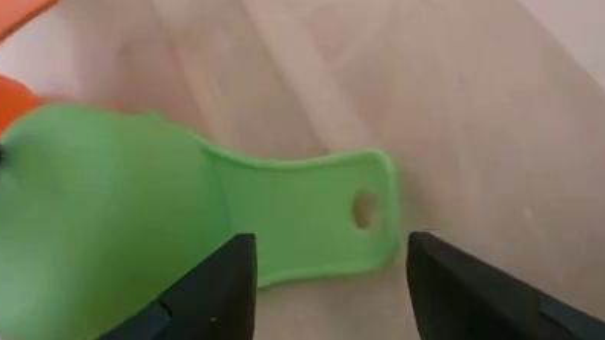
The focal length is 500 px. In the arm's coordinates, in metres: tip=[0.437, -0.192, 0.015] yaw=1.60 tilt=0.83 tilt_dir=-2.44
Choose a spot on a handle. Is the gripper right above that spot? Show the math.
Handle: pixel (316, 205)
Going straight down, the gripper lands at: (378, 263)
Gap right in the image ≈ -0.018 m
Gap up in the image ≈ 0.017 m
Image right, in the arm's axes = (cos(yaw), sin(yaw)) = (cos(1.60), sin(1.60)) = (-0.029, 1.000)
Image up, in the arm's axes = (-sin(yaw), cos(yaw)) = (-1.000, -0.029)
Move = gap right · image right + gap up · image up = -0.018 · (-0.029, 1.000) + 0.017 · (-1.000, -0.029) = (-0.016, -0.018) m
Goal = tip + move = (0.437, -0.192) + (-0.016, -0.018) = (0.421, -0.210) m
Distance to move = √((-0.016)² + (-0.018)²) = 0.024 m
Lined up (within 0.02 m)? 0.024 ≥ 0.02, so no
